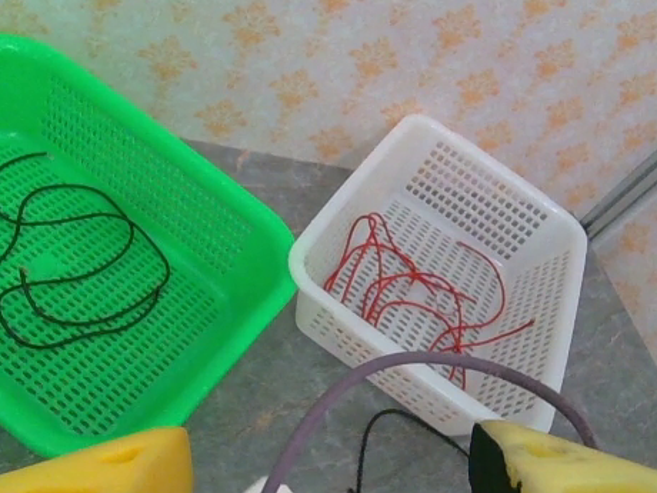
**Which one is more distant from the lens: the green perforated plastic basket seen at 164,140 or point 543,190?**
My answer is point 543,190.

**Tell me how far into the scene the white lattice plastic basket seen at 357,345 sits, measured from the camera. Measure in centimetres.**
Looks like 49.9 centimetres.

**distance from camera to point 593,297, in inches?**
I'd say 31.0 inches.

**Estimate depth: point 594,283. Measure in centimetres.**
It's roughly 81.2 centimetres from the lens.

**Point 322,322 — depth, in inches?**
Maybe 19.9 inches.

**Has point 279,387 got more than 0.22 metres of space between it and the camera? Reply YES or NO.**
YES

